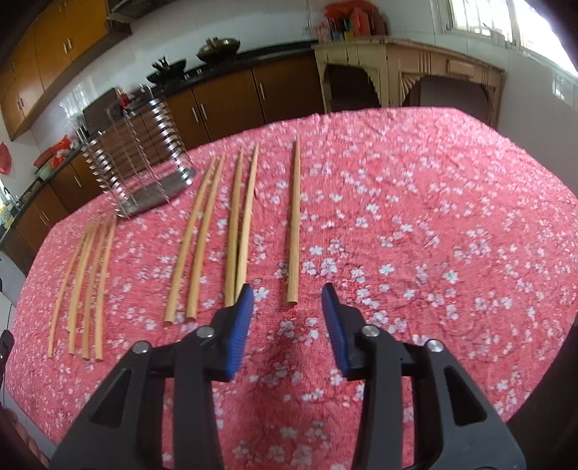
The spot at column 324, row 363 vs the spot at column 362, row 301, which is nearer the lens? the spot at column 324, row 363
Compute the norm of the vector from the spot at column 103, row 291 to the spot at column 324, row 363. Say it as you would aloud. nine inches
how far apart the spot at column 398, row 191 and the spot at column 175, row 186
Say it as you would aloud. eleven inches
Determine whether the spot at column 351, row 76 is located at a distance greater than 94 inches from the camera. no
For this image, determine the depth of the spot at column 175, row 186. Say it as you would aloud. eleven inches
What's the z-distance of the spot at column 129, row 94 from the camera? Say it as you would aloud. forty-seven inches
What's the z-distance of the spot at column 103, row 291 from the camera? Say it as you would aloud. seven inches
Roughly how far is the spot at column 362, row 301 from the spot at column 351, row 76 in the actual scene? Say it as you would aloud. fifty-seven inches
